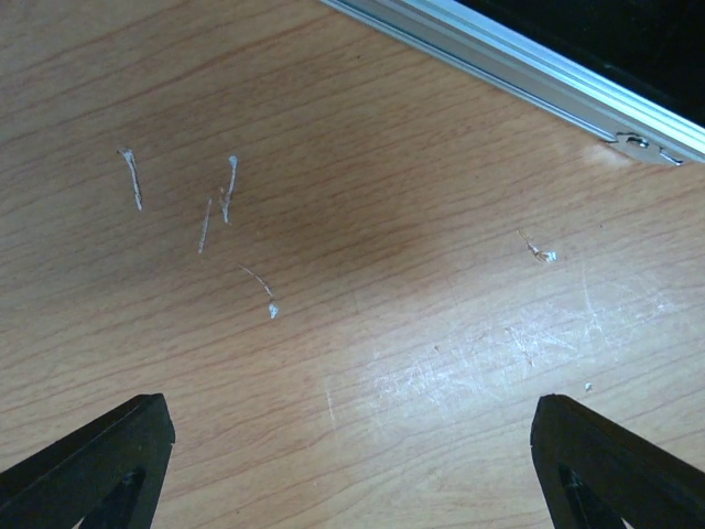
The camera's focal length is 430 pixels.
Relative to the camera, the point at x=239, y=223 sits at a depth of 13.6 cm.
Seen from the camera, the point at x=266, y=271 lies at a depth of 14.0 cm.
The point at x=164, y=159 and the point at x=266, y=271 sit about 4.6 cm from each other.
